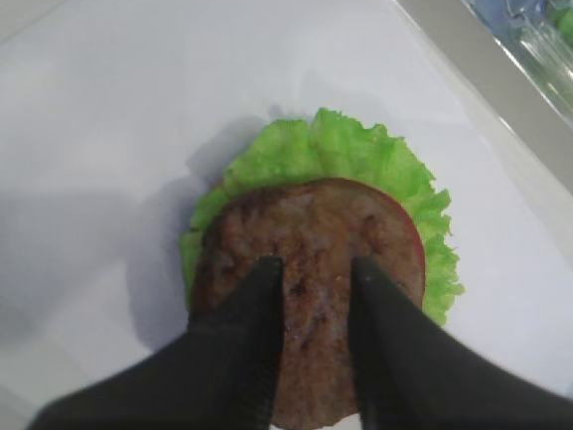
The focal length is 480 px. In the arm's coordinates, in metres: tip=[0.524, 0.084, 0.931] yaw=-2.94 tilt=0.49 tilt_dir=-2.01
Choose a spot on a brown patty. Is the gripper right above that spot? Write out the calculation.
Brown patty: pixel (314, 269)
Spot straight below the gripper: (256, 254)
Gap right in the picture: about 0.011 m
Gap up in the picture: about 0.000 m
Picture right, in the arm's axes = (cos(yaw), sin(yaw)) = (cos(-2.94), sin(-2.94)) = (-0.980, -0.200)
Picture up, in the arm's axes = (-sin(yaw), cos(yaw)) = (0.200, -0.980)
Move = gap right * picture right + gap up * picture up = 0.011 * (-0.980, -0.200) + 0.000 * (0.200, -0.980) = (-0.011, -0.002) m
Goal = tip + move = (0.524, 0.084) + (-0.011, -0.002) = (0.513, 0.082) m
Distance to move = sqrt((-0.011)^2 + (-0.002)^2) = 0.011 m
Lined up (within 0.02 m)? 0.011 < 0.02, so yes
